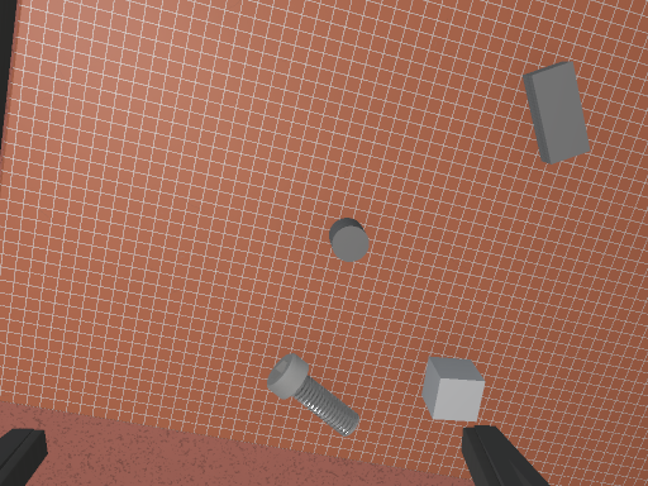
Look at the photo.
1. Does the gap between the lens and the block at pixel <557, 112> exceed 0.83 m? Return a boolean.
False
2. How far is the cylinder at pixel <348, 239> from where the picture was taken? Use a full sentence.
Seen from the camera, the cylinder at pixel <348, 239> lies at a depth of 0.389 m.
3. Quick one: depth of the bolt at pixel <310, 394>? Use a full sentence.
The camera is separated from the bolt at pixel <310, 394> by 0.418 m.
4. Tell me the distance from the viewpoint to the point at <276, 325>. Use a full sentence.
Looking through the camera, the point at <276, 325> is about 0.427 m away.
